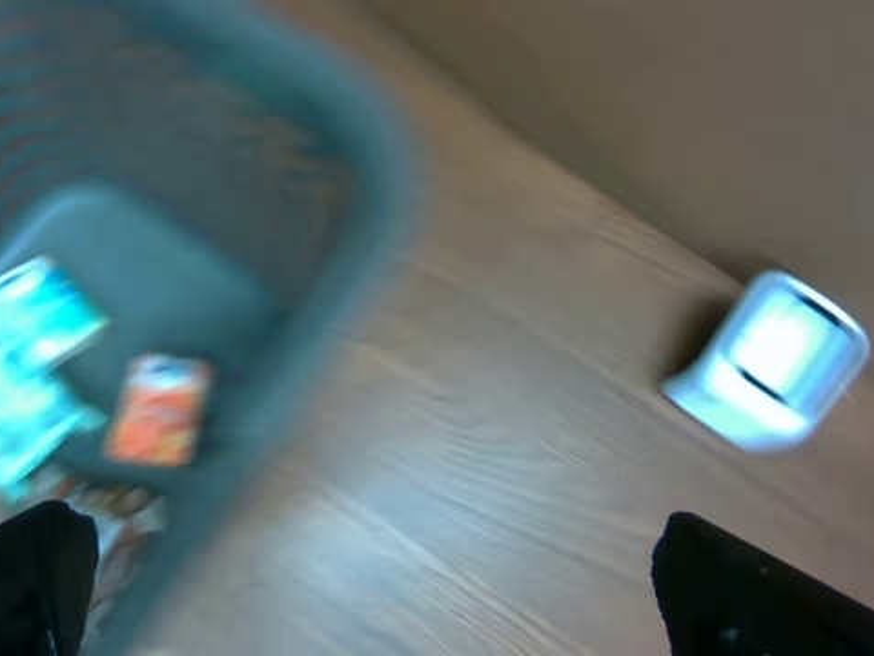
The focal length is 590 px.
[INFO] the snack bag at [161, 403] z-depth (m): 0.42
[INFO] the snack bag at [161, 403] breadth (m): 0.06
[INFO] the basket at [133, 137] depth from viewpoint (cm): 38
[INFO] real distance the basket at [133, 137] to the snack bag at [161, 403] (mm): 181
